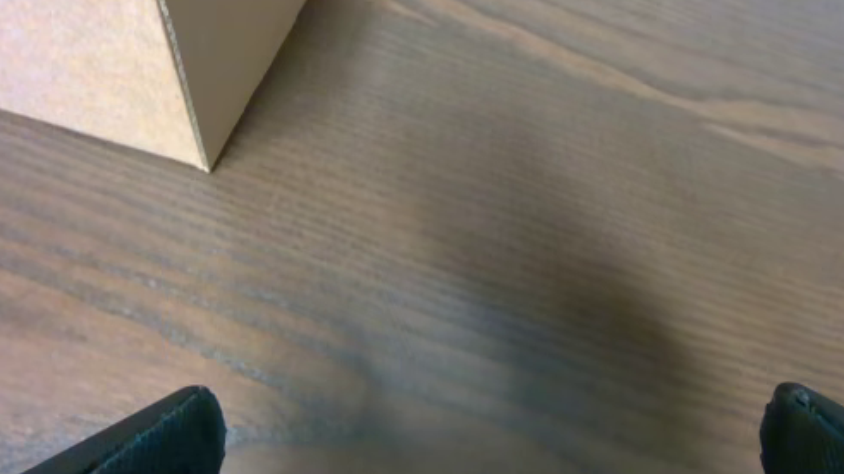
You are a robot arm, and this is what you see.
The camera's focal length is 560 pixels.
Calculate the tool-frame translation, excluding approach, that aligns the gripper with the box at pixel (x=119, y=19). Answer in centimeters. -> Shift 9.5 cm to the left and 6.0 cm up.
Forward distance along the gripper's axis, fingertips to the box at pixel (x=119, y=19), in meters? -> About 0.078 m, forward only.
